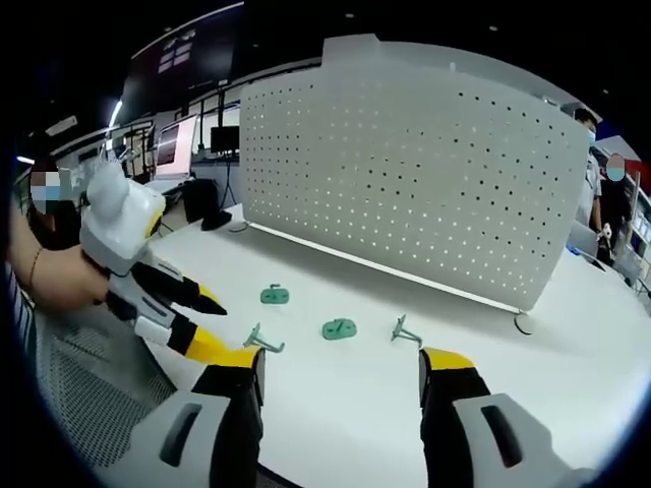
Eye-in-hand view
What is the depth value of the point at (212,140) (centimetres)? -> 220.1 centimetres
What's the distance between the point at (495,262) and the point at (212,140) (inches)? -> 120.8 inches
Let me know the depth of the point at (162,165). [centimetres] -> 62.8 centimetres
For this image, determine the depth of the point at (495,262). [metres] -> 0.292 metres
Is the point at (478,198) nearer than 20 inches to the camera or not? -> yes
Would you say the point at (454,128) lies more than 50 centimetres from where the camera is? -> no
